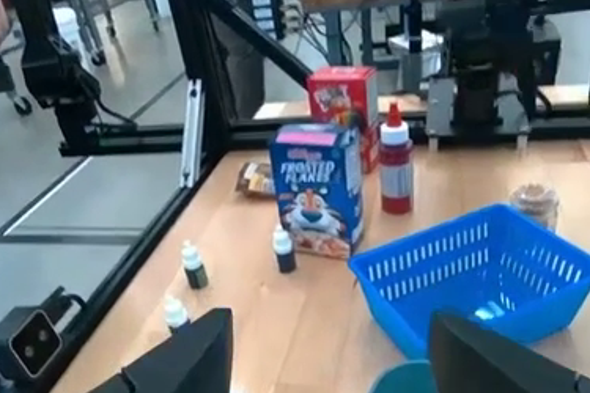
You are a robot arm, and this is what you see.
Would a gripper entering from the right border of the photo reach the jar sooner than one entering from the left border?
[1] no
[2] yes
Answer: [2]
Would it be wrong to say the jar is in the right half of the picture?
[1] yes
[2] no
Answer: [2]
